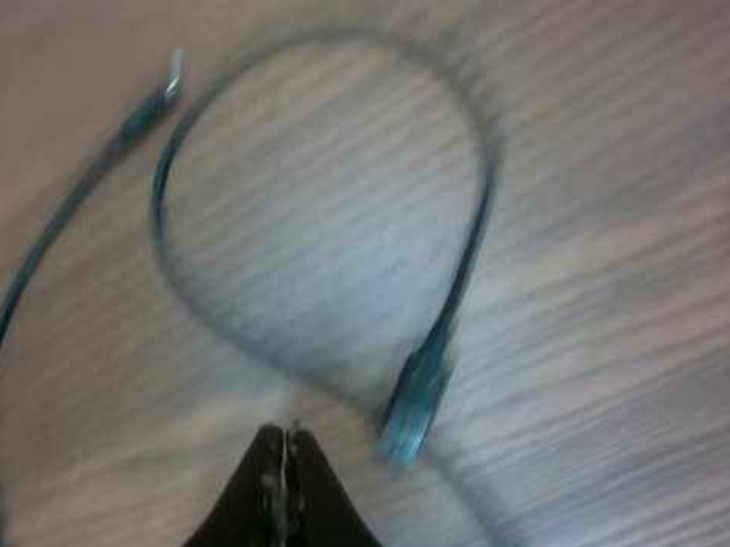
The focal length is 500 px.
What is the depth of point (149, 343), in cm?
18.8
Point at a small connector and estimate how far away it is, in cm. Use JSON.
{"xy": [424, 377], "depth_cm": 17.3}
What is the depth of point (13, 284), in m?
0.20
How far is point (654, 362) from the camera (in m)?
0.17
